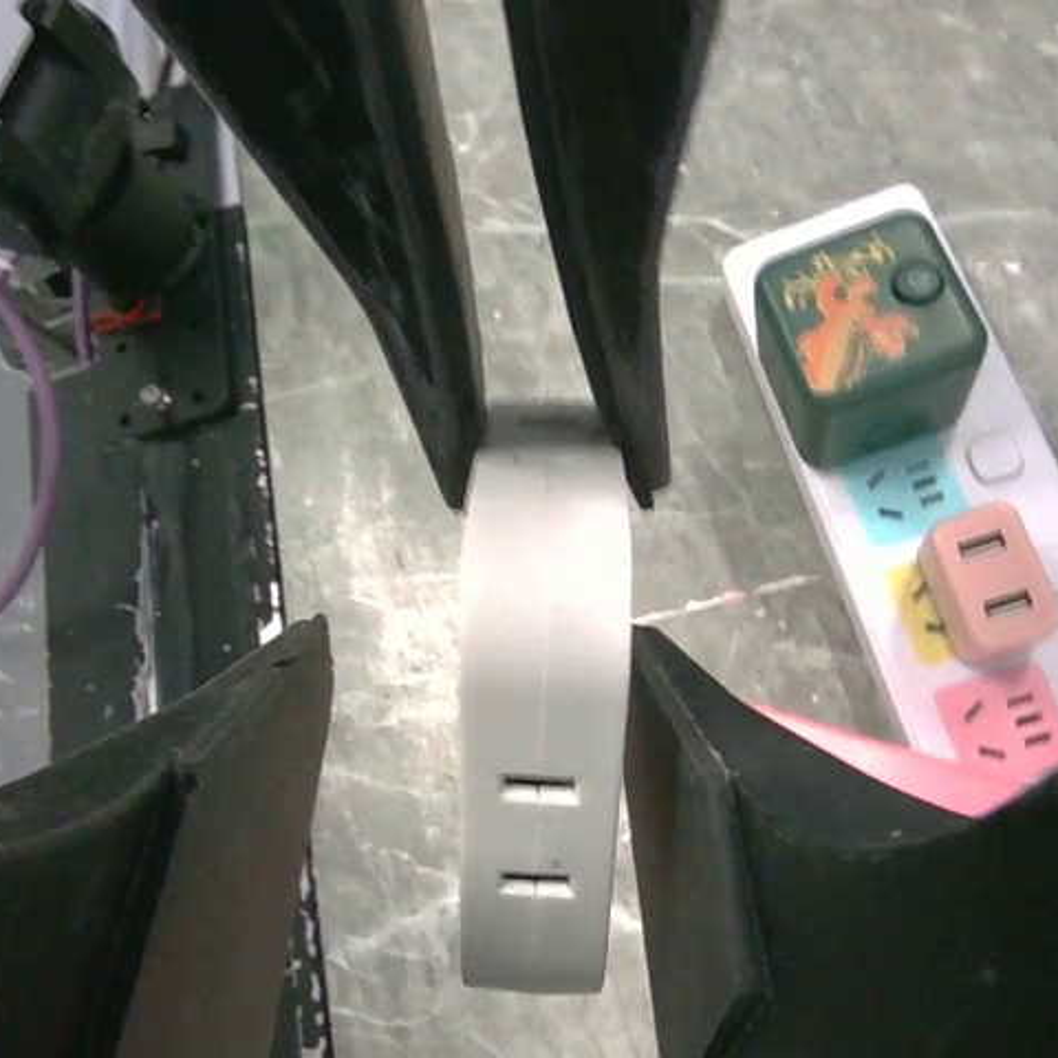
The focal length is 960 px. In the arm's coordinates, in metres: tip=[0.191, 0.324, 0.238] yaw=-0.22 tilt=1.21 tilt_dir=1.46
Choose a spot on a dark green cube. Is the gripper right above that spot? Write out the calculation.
Dark green cube: at (869, 320)
Where the gripper would land: (667, 759)
Offset right in the picture ≈ 0.079 m
Offset up in the picture ≈ 0.119 m
Picture right, in the arm's axes = (cos(yaw), sin(yaw)) = (cos(-0.22), sin(-0.22)) = (0.976, -0.218)
Picture up, in the arm's axes = (-sin(yaw), cos(yaw)) = (0.218, 0.976)
Move = offset right * picture right + offset up * picture up = 0.079 * (0.976, -0.218) + 0.119 * (0.218, 0.976) = (0.103, 0.099) m
Goal = tip + move = (0.191, 0.324) + (0.103, 0.099) = (0.294, 0.423) m
Distance to move = sqrt(0.103^2 + 0.099^2) = 0.143 m
Lined up (within 0.02 m)? 0.143 >= 0.02, so no
